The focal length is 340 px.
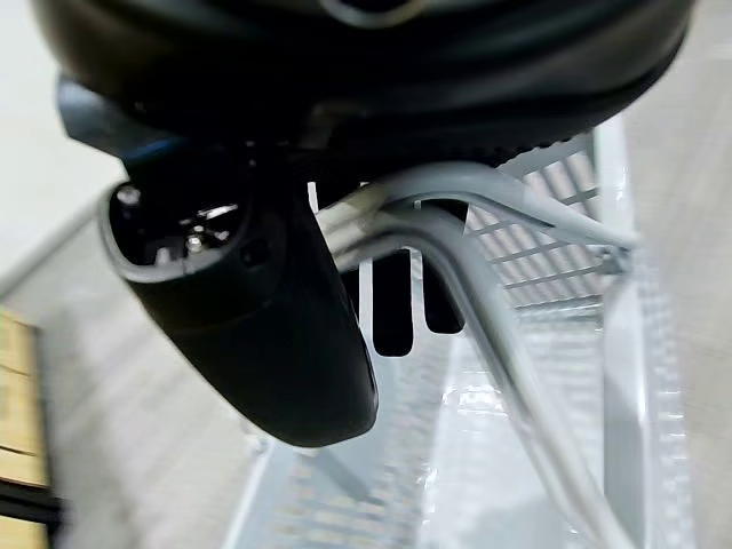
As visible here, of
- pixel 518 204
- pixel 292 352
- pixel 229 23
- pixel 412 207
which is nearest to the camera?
pixel 229 23

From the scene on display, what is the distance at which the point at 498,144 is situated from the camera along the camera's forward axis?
60 millimetres

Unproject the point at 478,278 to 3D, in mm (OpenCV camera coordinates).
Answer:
(37, -2, 112)

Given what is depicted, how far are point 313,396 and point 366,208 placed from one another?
4.9cm

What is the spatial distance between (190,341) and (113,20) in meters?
0.046

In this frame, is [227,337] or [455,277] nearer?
[227,337]

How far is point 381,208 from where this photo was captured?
0.091 m

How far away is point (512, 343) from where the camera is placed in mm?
128

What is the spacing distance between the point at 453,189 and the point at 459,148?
0.026 m

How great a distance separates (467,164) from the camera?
0.081m

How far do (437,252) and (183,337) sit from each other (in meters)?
0.072

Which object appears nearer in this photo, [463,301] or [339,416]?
[339,416]

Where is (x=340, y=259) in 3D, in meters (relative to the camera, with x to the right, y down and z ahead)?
(-0.007, -0.008, 0.100)

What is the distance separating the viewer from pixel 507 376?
0.140m

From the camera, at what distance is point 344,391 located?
0.083 metres

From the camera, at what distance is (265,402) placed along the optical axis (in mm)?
77

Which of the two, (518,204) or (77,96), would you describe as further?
(518,204)

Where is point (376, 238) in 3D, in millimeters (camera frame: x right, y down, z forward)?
(3, -13, 96)

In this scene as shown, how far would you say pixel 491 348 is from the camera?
0.419 ft

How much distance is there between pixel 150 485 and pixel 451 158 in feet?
3.889

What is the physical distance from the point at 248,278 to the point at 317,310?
1.6cm

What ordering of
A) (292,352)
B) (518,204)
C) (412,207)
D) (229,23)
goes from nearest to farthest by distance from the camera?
(229,23) → (292,352) → (412,207) → (518,204)

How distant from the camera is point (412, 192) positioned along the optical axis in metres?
0.085
